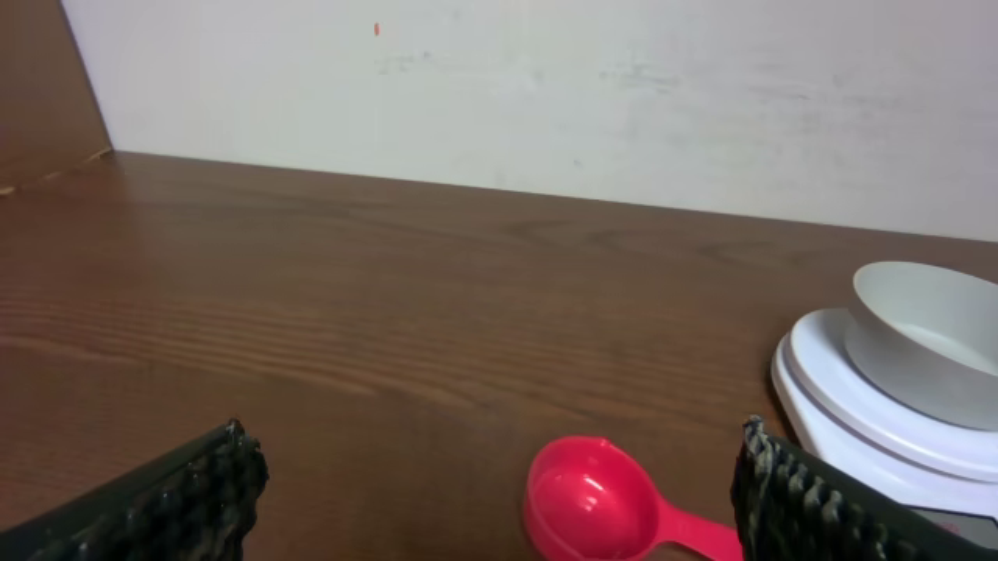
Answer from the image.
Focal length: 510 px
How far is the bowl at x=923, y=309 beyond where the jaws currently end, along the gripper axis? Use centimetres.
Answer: 21.4 centimetres
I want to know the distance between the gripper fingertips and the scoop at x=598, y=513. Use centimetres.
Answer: 18.2 centimetres
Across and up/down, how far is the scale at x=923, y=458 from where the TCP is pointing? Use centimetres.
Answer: 22.1 centimetres to the right; 12.7 centimetres down
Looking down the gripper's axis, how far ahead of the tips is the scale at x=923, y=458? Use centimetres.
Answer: 12.5 centimetres
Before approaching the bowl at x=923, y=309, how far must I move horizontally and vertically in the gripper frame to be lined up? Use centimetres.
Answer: 27.4 centimetres to the right; 8.7 centimetres down
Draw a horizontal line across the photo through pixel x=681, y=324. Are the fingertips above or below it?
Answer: below
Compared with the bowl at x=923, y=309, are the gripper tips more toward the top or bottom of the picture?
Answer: bottom
